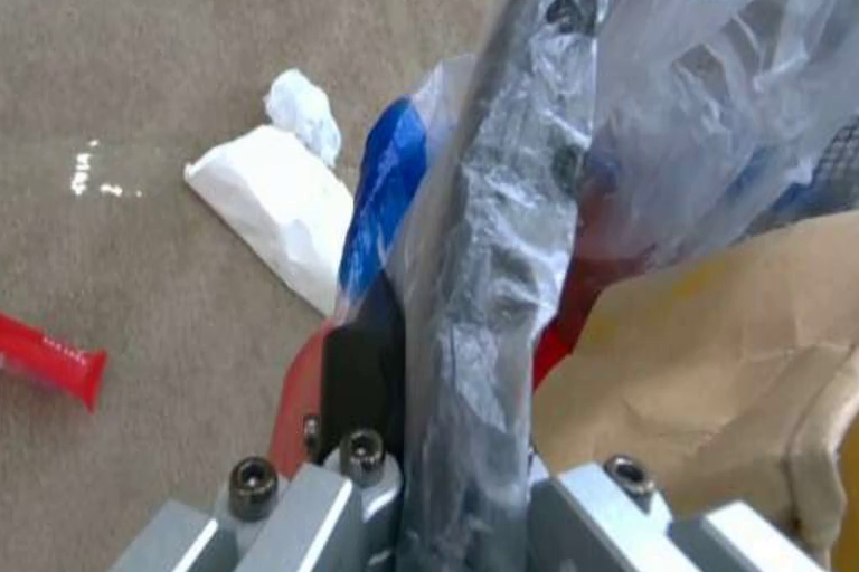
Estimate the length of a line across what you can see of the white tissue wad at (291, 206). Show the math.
Real size ≈ 10.4 cm
Opposite edges: (250, 248), (328, 170)
Size in the image = √((328 − 250)² + (248 − 170)²) = 110 px
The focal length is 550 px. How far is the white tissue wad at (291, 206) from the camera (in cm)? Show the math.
Depth = focal length × real size / size in the image = 550 × 10.4 / 110 = 52.0 cm
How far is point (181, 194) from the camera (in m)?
0.507
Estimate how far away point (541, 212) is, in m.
0.099
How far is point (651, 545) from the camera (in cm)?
7.4
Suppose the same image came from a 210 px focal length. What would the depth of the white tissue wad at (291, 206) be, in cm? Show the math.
Depth = focal length × real size / size in the image = 210 × 10.4 / 110 = 19.9 cm
